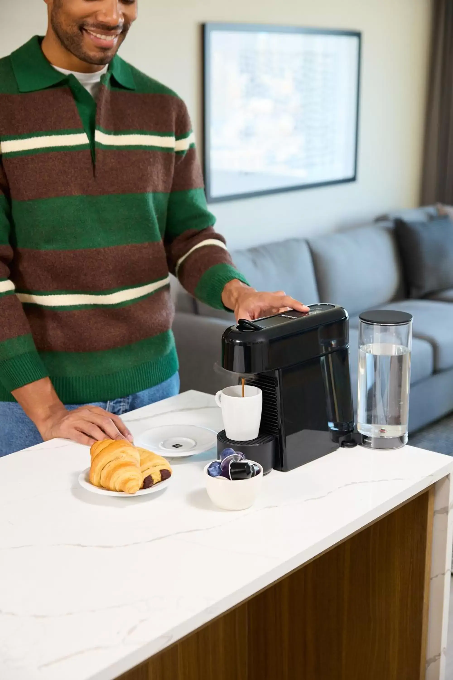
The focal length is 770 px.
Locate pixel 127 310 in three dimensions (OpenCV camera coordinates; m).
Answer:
(-0.22, -0.07, 1.76)

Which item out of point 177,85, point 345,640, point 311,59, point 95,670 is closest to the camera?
point 95,670

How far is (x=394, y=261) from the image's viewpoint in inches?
173

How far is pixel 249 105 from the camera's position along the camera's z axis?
3.87 meters

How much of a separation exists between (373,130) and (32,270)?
3.60 metres

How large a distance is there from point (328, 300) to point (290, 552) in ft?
9.69

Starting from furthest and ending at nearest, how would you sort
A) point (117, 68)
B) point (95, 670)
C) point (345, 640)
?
point (117, 68) → point (345, 640) → point (95, 670)

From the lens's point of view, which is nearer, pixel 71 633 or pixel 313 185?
pixel 71 633

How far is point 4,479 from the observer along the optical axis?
1332 millimetres

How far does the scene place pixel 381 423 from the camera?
1450mm

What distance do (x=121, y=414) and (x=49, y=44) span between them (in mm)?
821

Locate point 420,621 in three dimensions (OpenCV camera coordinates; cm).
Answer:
(34, 50, 137)

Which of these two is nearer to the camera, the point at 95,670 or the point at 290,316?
the point at 95,670

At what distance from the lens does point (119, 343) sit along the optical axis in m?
1.76

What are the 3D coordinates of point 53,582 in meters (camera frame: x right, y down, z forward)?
(-0.23, 0.32, 1.02)

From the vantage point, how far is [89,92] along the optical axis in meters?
1.74

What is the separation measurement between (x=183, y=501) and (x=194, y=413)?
1.37 feet

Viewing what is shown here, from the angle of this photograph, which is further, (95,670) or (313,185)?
(313,185)

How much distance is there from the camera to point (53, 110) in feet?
5.44

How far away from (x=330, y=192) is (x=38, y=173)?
315 cm

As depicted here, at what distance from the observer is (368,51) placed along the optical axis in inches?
181

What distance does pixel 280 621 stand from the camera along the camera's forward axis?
154 cm

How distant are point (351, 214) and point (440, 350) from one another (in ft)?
4.51
